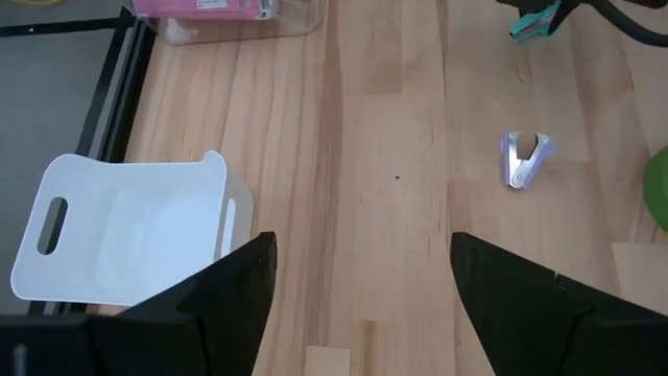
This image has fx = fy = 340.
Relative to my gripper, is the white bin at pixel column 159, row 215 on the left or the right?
left

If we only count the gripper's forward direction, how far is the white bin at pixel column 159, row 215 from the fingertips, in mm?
254

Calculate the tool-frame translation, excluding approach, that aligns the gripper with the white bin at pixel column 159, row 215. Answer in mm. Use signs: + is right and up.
[-214, -101]

